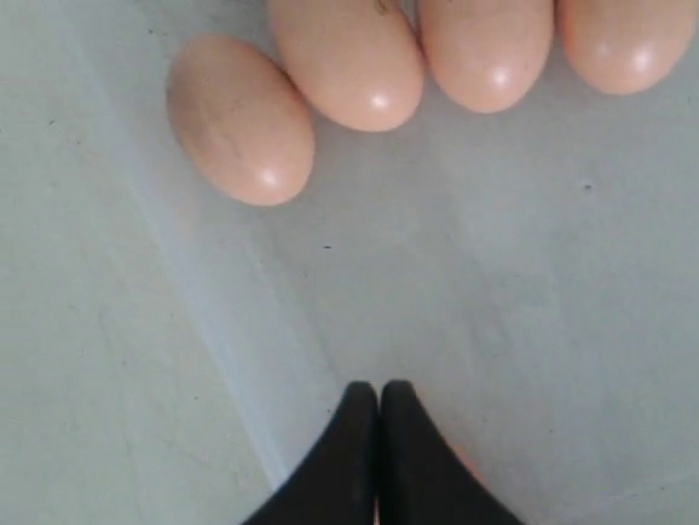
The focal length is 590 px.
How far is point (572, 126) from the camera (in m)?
0.216
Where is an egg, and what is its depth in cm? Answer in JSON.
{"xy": [240, 120], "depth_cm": 18.3}
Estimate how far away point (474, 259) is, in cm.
22.4
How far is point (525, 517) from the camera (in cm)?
23.4
